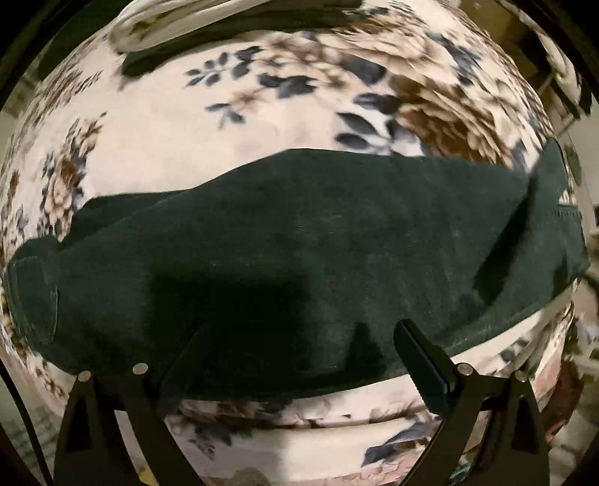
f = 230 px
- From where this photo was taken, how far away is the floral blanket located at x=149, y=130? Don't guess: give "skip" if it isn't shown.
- 19.8 cm
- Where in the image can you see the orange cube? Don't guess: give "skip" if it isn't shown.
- skip
